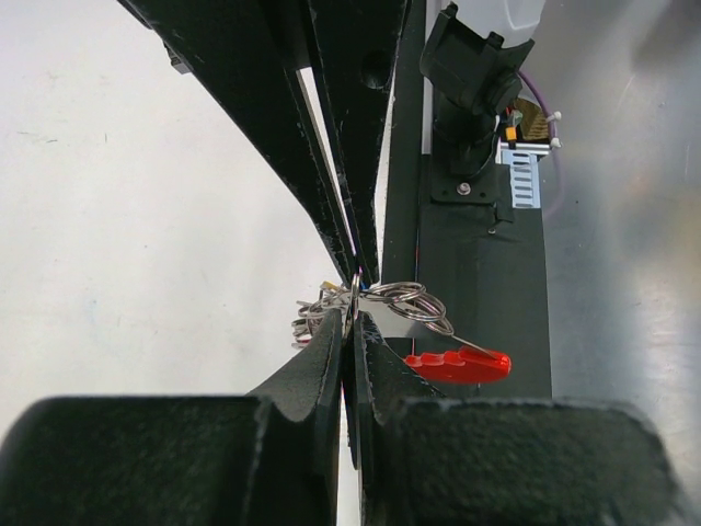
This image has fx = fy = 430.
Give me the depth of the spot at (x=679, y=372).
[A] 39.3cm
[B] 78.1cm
[A] 39.3cm
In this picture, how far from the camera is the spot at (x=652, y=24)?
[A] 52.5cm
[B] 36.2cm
[A] 52.5cm
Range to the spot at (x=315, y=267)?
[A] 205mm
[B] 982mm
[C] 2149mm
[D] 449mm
[D] 449mm
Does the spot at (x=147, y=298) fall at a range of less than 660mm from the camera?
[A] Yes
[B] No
[A] Yes
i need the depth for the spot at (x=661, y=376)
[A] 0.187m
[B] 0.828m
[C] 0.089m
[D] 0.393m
[D] 0.393m
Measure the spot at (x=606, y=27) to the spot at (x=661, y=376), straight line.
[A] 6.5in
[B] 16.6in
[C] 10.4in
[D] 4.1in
[B] 16.6in
